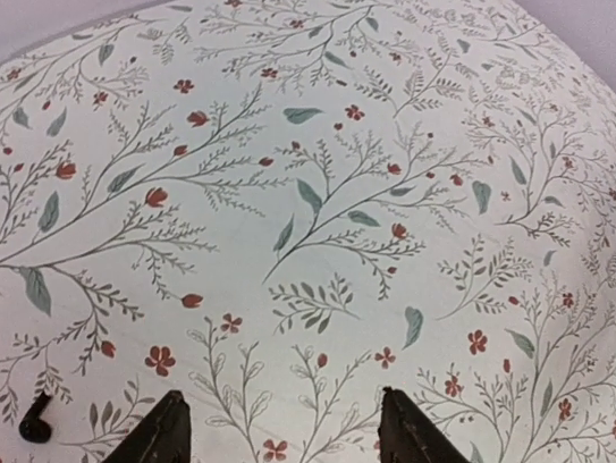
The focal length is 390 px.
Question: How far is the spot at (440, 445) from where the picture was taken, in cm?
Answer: The depth is 6.9 cm.

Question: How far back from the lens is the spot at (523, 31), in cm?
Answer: Its depth is about 47.7 cm.

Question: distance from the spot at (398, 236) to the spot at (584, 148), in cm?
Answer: I'd say 29.9 cm.

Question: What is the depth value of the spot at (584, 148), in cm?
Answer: Depth: 36.6 cm.

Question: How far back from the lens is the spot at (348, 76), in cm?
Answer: It's roughly 32.9 cm from the lens.

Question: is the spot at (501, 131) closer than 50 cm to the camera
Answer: yes

